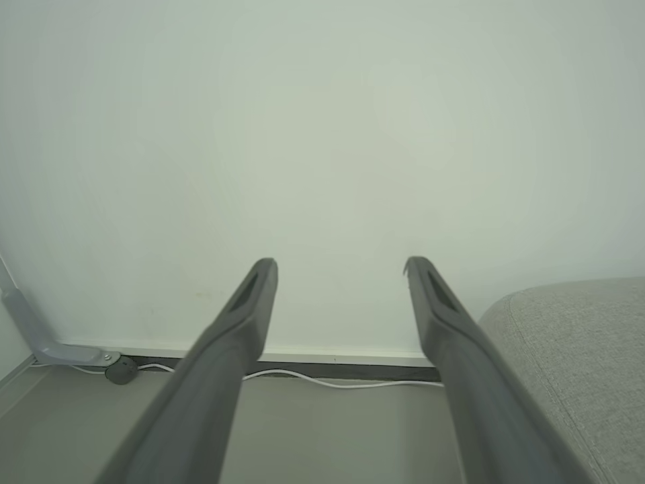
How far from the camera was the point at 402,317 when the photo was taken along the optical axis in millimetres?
556

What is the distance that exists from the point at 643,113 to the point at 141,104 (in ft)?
2.099

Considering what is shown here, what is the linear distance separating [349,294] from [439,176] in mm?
236

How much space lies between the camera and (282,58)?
16.04 inches

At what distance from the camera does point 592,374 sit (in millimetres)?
232

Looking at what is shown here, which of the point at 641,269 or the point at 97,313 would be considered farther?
the point at 97,313

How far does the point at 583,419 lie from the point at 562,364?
4.7 centimetres

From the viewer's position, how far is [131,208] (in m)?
0.538

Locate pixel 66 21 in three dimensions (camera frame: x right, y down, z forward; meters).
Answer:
(-0.337, -0.290, 0.425)

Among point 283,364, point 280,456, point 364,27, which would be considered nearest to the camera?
point 364,27

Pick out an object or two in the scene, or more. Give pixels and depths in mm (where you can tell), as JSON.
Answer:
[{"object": "grey metal bracket", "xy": [35, 329], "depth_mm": 651}, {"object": "seat", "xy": [606, 364], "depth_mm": 234}, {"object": "white cable", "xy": [351, 386]}]

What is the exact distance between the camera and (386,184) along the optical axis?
18.14 inches

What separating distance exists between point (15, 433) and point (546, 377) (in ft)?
2.686

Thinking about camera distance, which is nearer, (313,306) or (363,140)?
(363,140)

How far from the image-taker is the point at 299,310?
0.581 meters

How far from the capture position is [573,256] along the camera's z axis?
46.6cm

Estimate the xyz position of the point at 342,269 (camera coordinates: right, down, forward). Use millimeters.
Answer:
(32, 44, 533)

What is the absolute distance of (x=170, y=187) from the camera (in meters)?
0.513
